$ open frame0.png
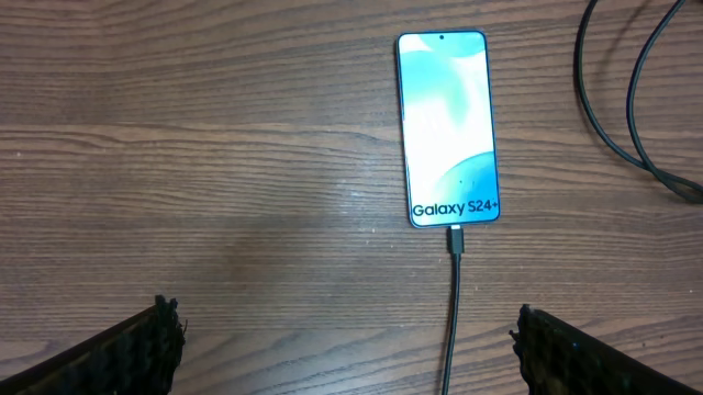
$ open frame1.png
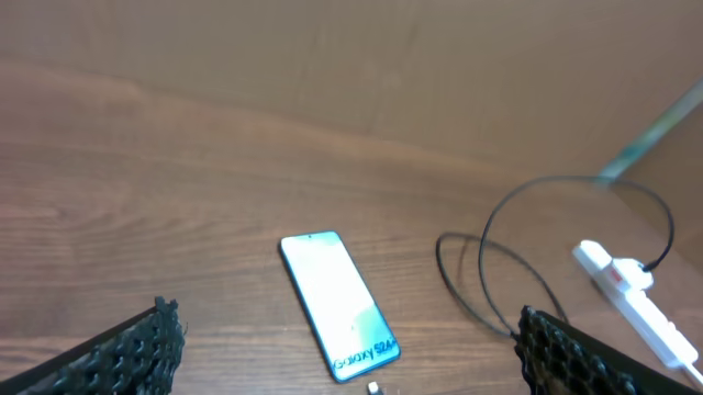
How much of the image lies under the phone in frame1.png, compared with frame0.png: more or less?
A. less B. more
A
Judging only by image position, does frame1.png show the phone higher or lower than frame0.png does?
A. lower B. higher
A
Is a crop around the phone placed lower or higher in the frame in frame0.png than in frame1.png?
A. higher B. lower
A
